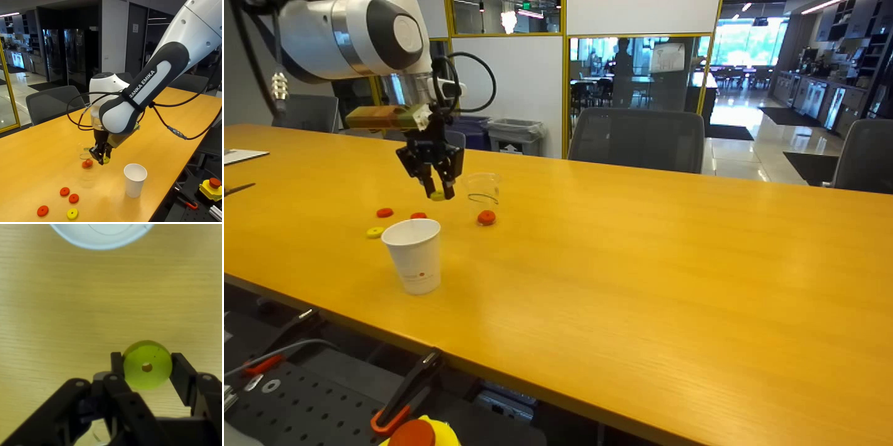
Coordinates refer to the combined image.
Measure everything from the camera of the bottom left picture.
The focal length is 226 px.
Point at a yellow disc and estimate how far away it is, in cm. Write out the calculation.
Pixel: (136, 370)
Edge pixels: (145, 340), (150, 389)
Span in pixels = √((150 − 145)² + (389 − 340)²) = 49 px
Real span ≈ 3.6 cm
Depth = focal length × real span ÷ span in pixels = 226 × 3.6 ÷ 49 = 16.6 cm
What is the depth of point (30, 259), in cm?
25.7
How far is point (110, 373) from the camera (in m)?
0.130
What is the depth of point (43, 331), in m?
0.287
